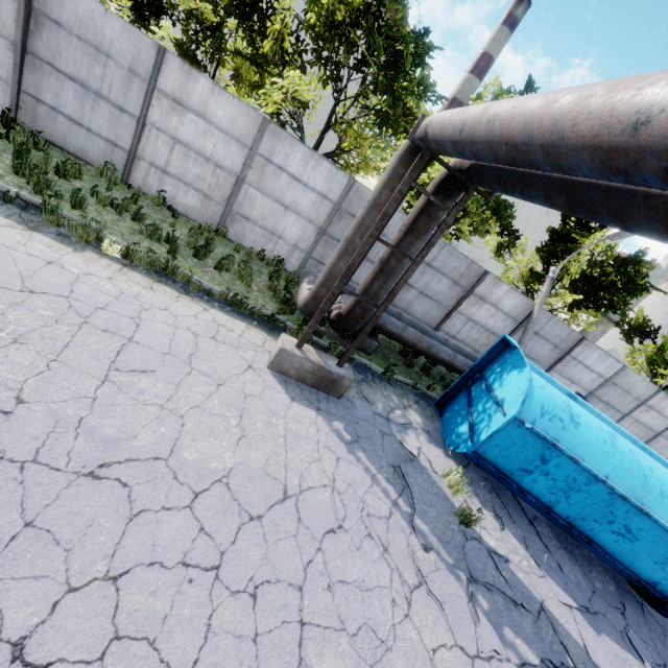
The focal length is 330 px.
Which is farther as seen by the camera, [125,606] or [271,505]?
[271,505]

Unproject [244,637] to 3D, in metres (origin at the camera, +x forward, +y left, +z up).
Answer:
(3.28, 0.88, -2.98)

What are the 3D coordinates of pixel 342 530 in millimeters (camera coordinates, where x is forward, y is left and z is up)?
(4820, -128, -2839)

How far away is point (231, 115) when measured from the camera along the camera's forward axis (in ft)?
30.5

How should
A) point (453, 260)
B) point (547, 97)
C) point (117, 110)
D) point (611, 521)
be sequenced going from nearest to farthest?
point (547, 97) < point (611, 521) < point (117, 110) < point (453, 260)

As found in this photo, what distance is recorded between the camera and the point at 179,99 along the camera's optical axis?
9055 mm

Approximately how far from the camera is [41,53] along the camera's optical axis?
8414mm

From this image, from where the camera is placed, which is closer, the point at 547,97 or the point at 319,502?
the point at 547,97

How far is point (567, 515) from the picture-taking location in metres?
7.13

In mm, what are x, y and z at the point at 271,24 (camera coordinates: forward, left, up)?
(10305, 1916, 9548)

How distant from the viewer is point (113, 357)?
16.3 feet

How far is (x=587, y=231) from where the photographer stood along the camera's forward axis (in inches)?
669

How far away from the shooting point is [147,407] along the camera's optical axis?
465 cm

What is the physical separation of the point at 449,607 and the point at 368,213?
636 cm

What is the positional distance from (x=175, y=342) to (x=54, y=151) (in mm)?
7763

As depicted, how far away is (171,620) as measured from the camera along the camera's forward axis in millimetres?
3084

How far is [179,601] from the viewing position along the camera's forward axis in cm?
321

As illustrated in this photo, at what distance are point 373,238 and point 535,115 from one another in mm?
3373

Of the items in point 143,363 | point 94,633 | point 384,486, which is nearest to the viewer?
point 94,633

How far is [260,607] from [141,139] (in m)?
11.3

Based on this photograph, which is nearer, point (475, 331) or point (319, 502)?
point (319, 502)

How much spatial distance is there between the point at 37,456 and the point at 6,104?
1069 cm

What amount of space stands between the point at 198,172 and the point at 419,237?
7341 mm
